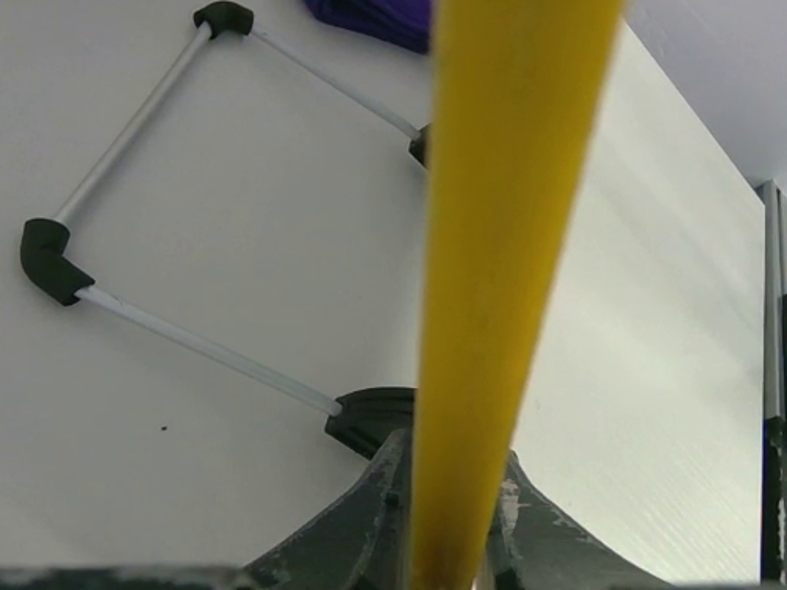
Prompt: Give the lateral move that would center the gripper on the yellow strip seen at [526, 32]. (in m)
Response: 0.006 m right

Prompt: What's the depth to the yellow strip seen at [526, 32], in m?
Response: 0.039 m

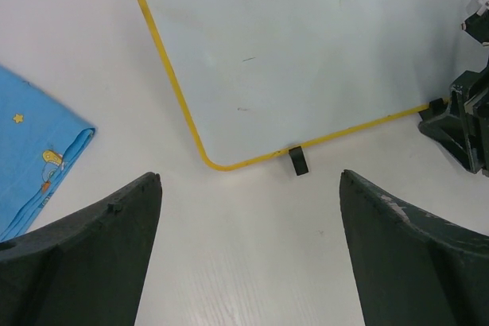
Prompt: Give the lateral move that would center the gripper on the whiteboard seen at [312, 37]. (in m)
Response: 0.054 m right

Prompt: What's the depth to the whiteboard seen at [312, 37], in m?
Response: 0.299 m

